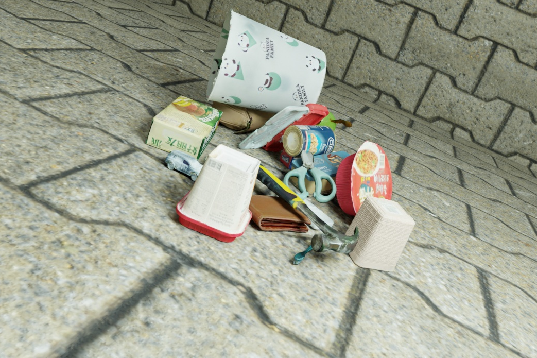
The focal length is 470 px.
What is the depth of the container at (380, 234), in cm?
89.5
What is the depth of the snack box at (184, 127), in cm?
108.2
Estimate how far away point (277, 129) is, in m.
1.147
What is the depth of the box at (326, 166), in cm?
111.5
